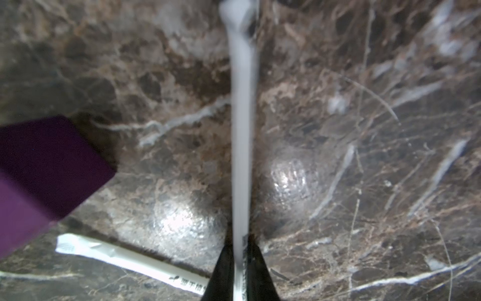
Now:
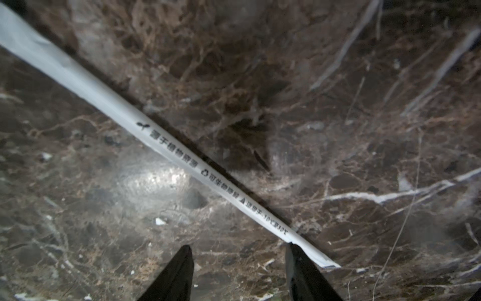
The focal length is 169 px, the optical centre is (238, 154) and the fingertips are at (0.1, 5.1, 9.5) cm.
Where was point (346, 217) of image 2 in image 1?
[379, 300]
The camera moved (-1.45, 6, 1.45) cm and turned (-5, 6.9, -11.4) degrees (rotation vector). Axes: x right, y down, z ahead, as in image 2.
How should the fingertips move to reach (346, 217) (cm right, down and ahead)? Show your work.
Match in image 1: (379, 300)
Lens distortion: small
Without the rotation = (379, 300) rotated by (5, -6.9, 11.4) degrees = (315, 286)
Parallax in y = 286 - 217 = 69 px
Pixels from centre = 286 - 154 = 132 px
Depth = (focal length * move down - pixels from centre * move ahead) / parallax = (169 * 6 - 132 * 1.45) / 69 = (1014 - 191.4) / 69 = 822.6 / 69 = 11.9 cm
Right of the camera ≈ 7.6 cm
Down from the camera ≈ 4.1 cm
Offset = (right, down, depth) - fingertips = (7.6, 4.1, 11.9) - (0.1, 5.1, 9.5) = (7.5, -1.0, 2.4) cm
Between the fingers? no
